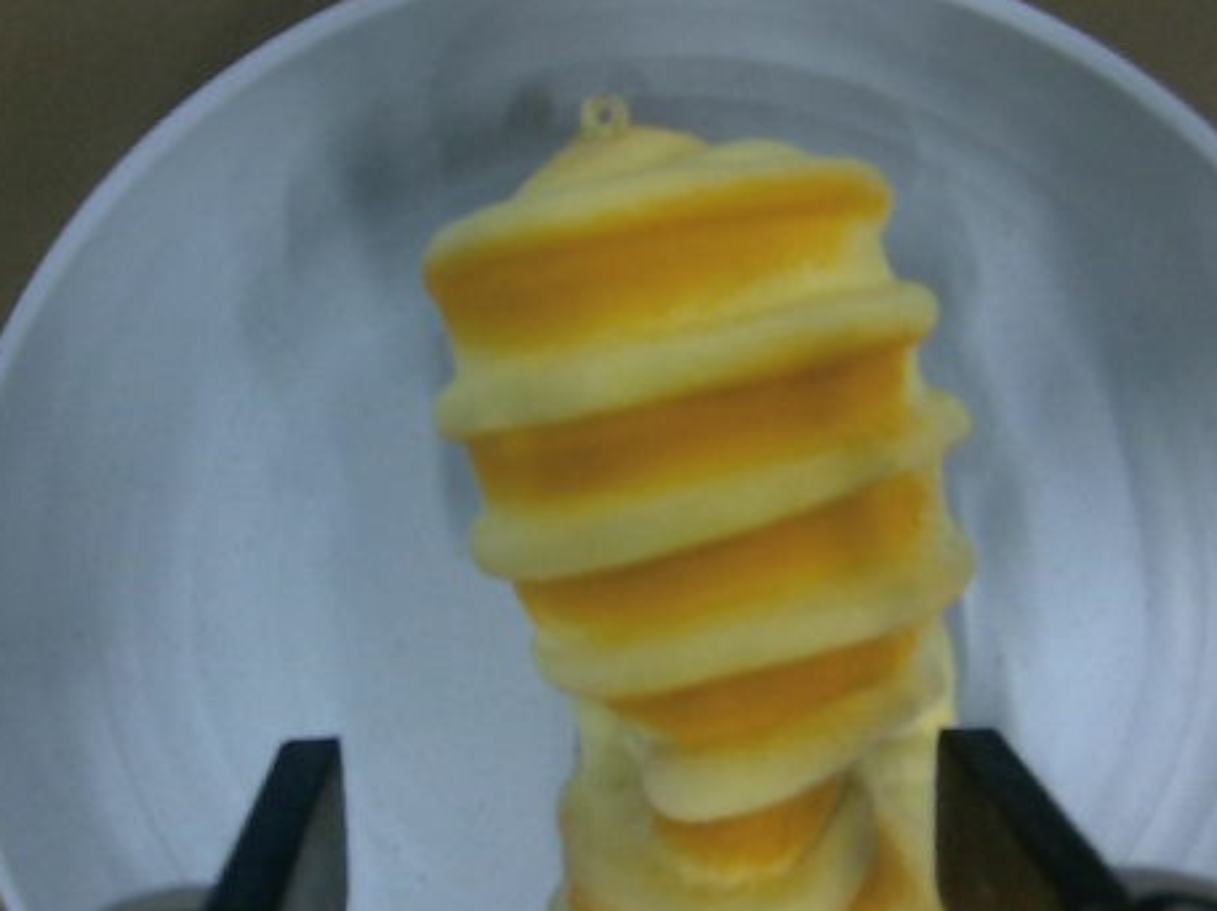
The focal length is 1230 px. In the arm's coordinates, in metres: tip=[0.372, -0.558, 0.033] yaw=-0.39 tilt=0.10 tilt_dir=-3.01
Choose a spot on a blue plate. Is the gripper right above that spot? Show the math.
Blue plate: pixel (193, 502)
Going straight down, the gripper lands at: (637, 792)
Error right in the picture: about -0.068 m
Error up in the picture: about 0.031 m
Picture right, in the arm's axes = (cos(yaw), sin(yaw)) = (cos(-0.39), sin(-0.39)) = (0.925, -0.380)
Picture up, in the arm's axes = (-sin(yaw), cos(yaw)) = (0.380, 0.925)
Move = error right * picture right + error up * picture up = -0.068 * (0.925, -0.380) + 0.031 * (0.380, 0.925) = (-0.051, 0.055) m
New position = tip + move = (0.372, -0.558) + (-0.051, 0.055) = (0.321, -0.503) m
Length of the move = sqrt((-0.051)^2 + 0.055^2) = 0.075 m
Lined up (within 0.02 m)? 0.075 >= 0.02, so no
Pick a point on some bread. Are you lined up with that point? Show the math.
Bread: pixel (712, 552)
Going straight down, the gripper lands at: (637, 792)
Error right in the picture: about 0.009 m
Error up in the picture: about 0.037 m
Picture right, in the arm's axes = (cos(yaw), sin(yaw)) = (cos(-0.39), sin(-0.39)) = (0.925, -0.380)
Picture up, in the arm's axes = (-sin(yaw), cos(yaw)) = (0.380, 0.925)
Move = error right * picture right + error up * picture up = 0.009 * (0.925, -0.380) + 0.037 * (0.380, 0.925) = (0.022, 0.031) m
New position = tip + move = (0.372, -0.558) + (0.022, 0.031) = (0.394, -0.527) m
Length of the move = sqrt(0.022^2 + 0.031^2) = 0.038 m
Lined up (within 0.02 m)? 0.038 >= 0.02, so no
